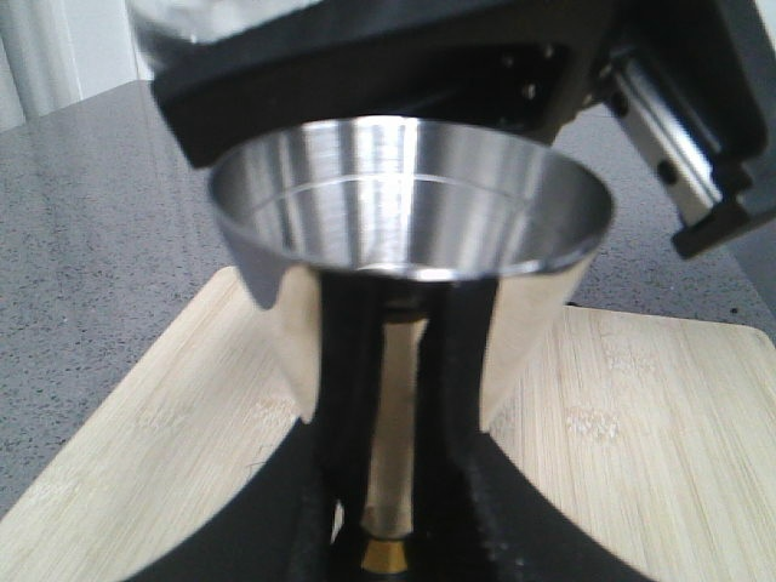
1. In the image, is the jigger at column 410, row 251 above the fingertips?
yes
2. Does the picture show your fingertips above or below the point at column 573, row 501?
above
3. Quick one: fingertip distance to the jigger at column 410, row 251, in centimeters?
4 cm
